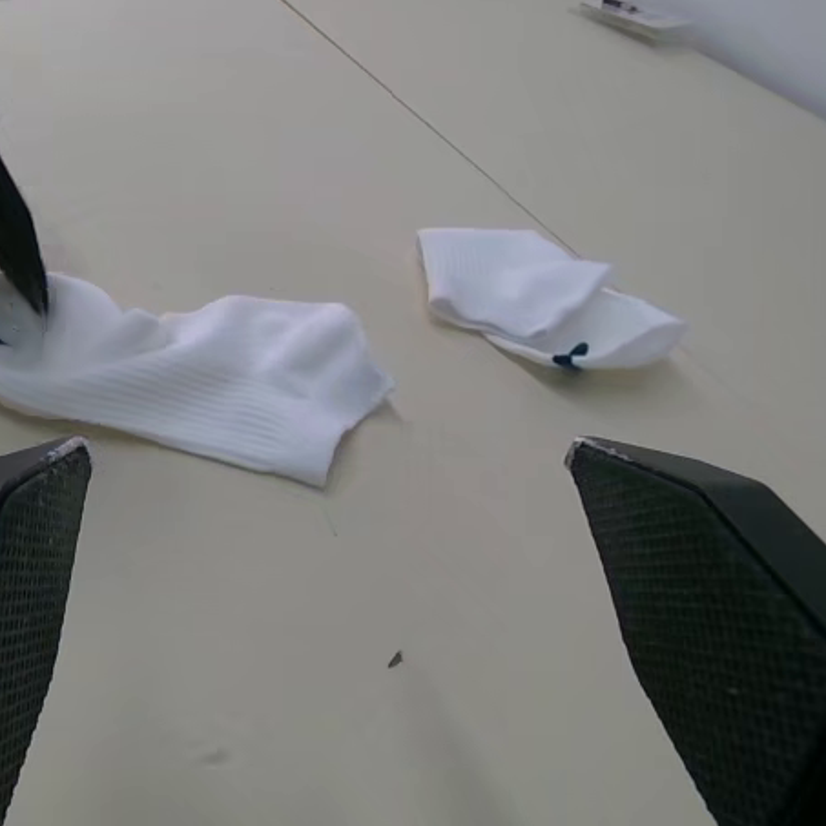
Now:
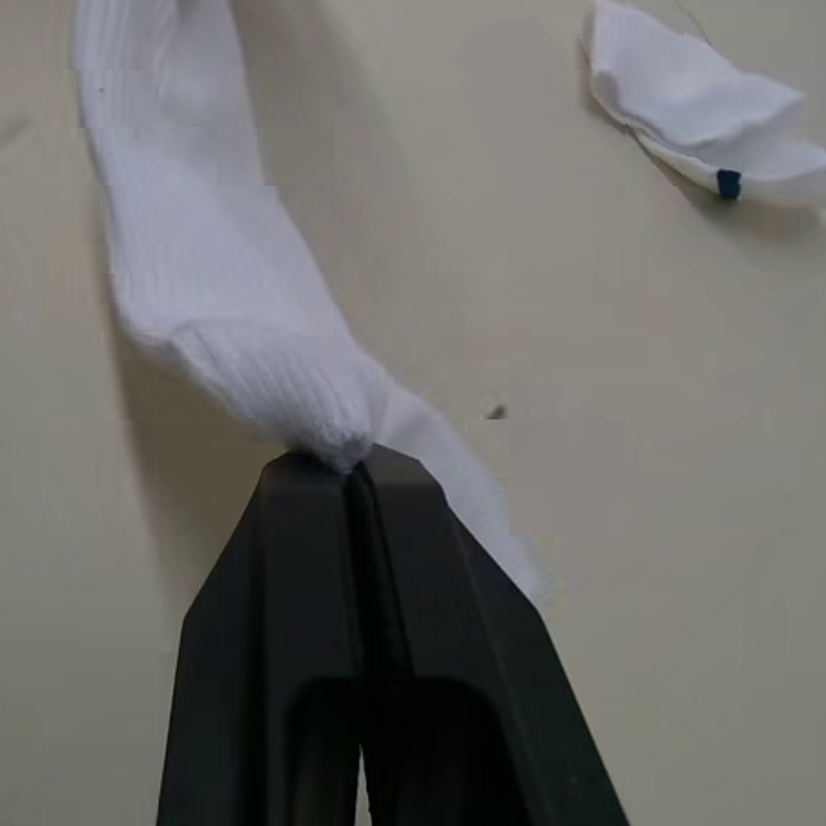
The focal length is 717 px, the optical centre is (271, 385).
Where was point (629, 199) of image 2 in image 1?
[486, 404]
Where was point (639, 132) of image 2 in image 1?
[485, 333]
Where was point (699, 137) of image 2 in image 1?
[534, 327]
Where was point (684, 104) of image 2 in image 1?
[519, 295]
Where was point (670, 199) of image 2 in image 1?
[523, 390]
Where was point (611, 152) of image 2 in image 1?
[462, 364]
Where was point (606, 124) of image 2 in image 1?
[453, 339]
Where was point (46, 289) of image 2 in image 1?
hidden
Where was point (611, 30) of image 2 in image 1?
[441, 251]
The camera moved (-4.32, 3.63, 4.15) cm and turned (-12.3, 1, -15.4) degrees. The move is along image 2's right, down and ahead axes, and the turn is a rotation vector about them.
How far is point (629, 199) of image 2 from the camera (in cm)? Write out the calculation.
Match in image 1: (486, 404)
Lens distortion: small
Corrected for the turn = (486, 404) rotated by (12.3, -1, 15.4) degrees = (482, 306)
Parallax in x = 482 - 629 = -147 px
Pixels from centre = 482 - 271 = 211 px
Depth = (focal length * move right - pixels from centre * move ahead) / parallax = (717 * (-4.32) - 211 * 4.15) / (-147) = (-3097.44 - 875.65) / (-147) = -3973.09 / (-147) = 27.0 cm
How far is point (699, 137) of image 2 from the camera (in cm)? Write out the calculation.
Match in image 1: (534, 327)
Lens distortion: too large to triangulate
Depth by eye: about 29.9 cm
